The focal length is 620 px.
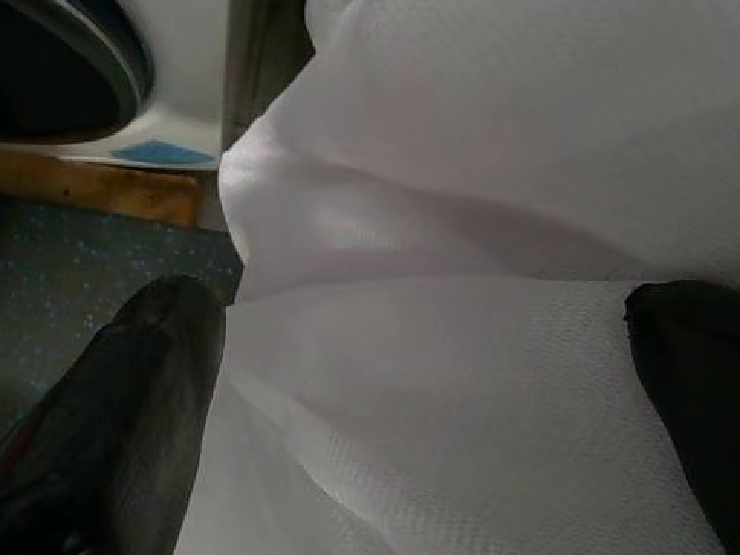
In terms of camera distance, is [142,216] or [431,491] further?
[142,216]

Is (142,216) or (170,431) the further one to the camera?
(142,216)

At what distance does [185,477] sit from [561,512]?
0.06 metres

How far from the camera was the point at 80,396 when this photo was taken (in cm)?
6.4

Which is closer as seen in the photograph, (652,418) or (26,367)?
(652,418)

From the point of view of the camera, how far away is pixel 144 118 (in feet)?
1.64

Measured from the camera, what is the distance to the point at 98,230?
2.122 feet

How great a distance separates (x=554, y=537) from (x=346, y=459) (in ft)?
0.14

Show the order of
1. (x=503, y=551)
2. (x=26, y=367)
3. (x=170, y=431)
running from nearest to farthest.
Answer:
(x=170, y=431) → (x=503, y=551) → (x=26, y=367)

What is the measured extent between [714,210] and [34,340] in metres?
0.67

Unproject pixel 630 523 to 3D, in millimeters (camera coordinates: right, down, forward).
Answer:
(38, 36, 94)

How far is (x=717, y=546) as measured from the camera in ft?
0.29

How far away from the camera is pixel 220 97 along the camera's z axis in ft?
1.45

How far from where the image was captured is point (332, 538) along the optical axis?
121mm

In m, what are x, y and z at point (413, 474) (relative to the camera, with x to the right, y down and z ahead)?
(0.008, 0.035, 0.112)

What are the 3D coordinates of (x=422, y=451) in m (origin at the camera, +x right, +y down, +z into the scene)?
(0.009, 0.031, 0.114)

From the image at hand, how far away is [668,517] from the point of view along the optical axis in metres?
0.09

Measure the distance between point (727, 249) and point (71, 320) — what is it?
2.138ft

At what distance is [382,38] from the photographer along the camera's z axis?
0.11 m

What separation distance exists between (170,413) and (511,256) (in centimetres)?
9.5

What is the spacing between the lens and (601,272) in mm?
112

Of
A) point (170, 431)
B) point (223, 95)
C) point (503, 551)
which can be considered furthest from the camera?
point (223, 95)

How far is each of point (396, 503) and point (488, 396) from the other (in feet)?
0.08
